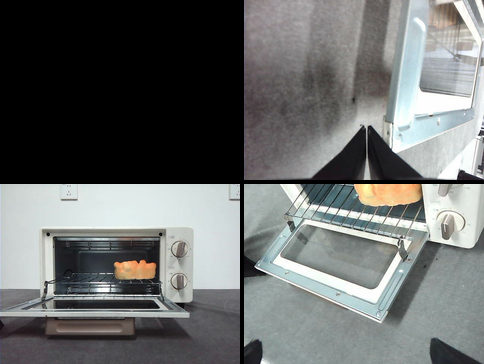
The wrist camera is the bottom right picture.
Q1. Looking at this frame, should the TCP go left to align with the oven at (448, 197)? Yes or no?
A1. No.

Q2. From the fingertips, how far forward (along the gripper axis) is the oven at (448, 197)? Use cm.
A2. About 21.1 centimeters.

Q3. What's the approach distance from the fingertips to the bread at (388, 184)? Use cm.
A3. About 26.7 centimeters.

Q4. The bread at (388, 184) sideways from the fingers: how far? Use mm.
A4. 60 millimeters right.

